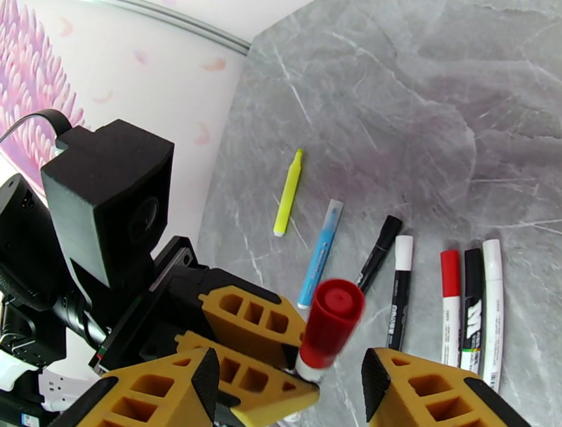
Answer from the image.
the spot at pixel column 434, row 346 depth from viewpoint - 21.5 cm
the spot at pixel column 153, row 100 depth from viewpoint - 60.7 cm
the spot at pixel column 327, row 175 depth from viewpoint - 36.4 cm
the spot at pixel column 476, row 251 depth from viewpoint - 19.6 cm
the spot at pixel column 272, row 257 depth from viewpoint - 42.2 cm
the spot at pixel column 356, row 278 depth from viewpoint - 30.1 cm
